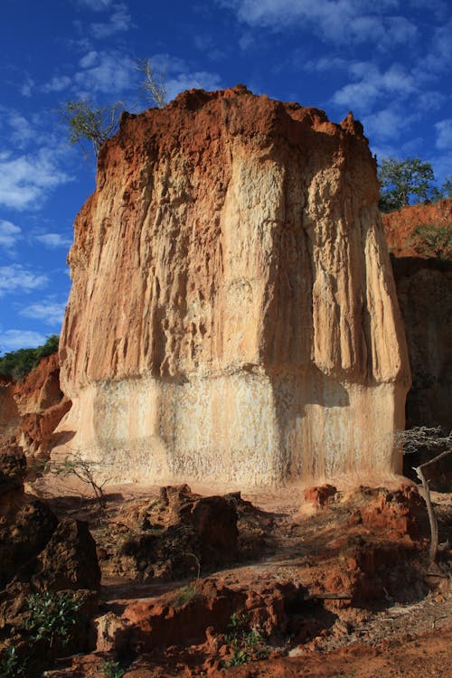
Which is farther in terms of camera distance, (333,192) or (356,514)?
(333,192)

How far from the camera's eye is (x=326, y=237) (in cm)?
1530

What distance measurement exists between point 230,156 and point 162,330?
4.89m

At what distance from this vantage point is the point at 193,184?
16297mm

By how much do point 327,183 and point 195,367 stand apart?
19.1ft

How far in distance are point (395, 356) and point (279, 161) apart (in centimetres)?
569

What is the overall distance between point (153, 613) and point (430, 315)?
1783 cm

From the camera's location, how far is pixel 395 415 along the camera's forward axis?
14.3 meters

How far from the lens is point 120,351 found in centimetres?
1549

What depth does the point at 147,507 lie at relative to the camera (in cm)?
1018

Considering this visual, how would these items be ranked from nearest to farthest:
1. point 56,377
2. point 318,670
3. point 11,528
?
1. point 318,670
2. point 11,528
3. point 56,377

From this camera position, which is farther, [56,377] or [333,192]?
[56,377]

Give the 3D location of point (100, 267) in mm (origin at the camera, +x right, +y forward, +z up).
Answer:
(-3531, 16953, 2027)

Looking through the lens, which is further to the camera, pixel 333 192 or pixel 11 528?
pixel 333 192

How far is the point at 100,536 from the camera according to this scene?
9.32 metres

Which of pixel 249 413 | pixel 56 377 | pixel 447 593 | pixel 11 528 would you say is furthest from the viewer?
pixel 56 377

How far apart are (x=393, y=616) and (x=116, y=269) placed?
11653 mm

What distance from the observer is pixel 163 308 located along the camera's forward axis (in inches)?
611

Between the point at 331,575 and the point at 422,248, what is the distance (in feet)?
62.9

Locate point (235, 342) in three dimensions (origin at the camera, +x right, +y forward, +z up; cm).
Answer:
(23, 1440, -8)

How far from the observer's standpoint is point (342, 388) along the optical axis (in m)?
14.4

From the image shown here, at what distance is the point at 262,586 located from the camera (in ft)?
22.7

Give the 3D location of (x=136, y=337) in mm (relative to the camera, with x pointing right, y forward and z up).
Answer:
(-2282, 15406, 35)
